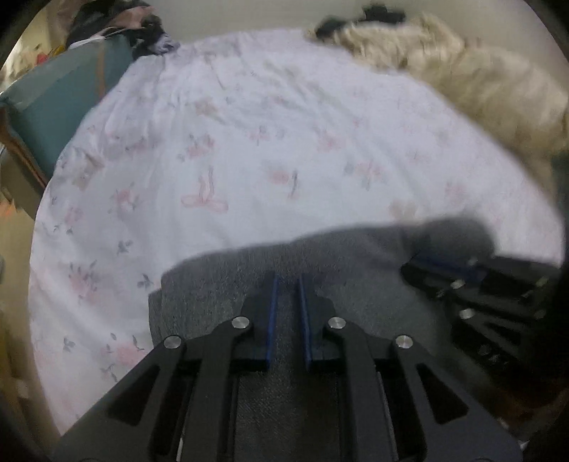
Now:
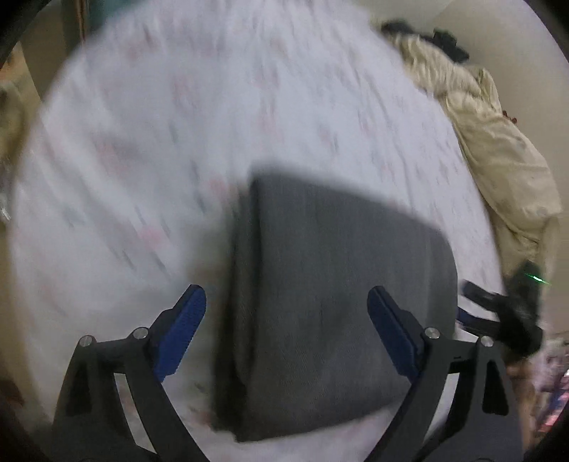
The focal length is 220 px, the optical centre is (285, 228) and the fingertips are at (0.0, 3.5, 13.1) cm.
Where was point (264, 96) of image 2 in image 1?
[200, 166]
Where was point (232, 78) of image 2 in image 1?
[165, 163]
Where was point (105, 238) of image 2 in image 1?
[94, 356]
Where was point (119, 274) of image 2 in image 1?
[108, 387]
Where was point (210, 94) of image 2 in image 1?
[147, 190]
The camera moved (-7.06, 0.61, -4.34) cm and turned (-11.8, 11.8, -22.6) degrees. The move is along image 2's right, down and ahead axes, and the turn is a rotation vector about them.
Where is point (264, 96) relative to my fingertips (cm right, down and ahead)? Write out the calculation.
Same point in image 1: (200, 166)
Lens distortion: significant, but it mostly cancels in the depth
With the camera's turn undone = (200, 166) rotated by (11.8, -11.8, 22.6) degrees = (179, 59)
Parallax in x = 179 - 264 = -85 px
Pixels from centre = 179 - 285 = -106 px
Depth = (focal length * move right - pixels from centre * move ahead) / parallax = (220 * (-7.06) - (-106) * (-4.34)) / (-85) = (-1553.2 - 460.04) / (-85) = -2013.24 / (-85) = 23.7 cm
Right of the camera: about -2.5 cm
Down from the camera: about -16.5 cm
Offset = (right, down, depth) - fingertips = (-2.5, -16.5, 23.7) - (0.0, 3.5, 13.1) = (-2.5, -20.0, 10.6) cm
Between the fingers? no
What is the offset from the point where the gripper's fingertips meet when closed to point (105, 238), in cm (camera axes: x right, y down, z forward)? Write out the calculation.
Same point in image 1: (94, 356)
Lens distortion: too large to triangulate
Estimated depth: about 12.2 cm
Right of the camera: about -13.3 cm
Down from the camera: about 0.8 cm
Offset = (right, down, depth) - fingertips = (-13.3, 0.8, 12.2) - (0.0, 3.5, 13.1) = (-13.3, -2.7, -0.9) cm
Between the fingers? no
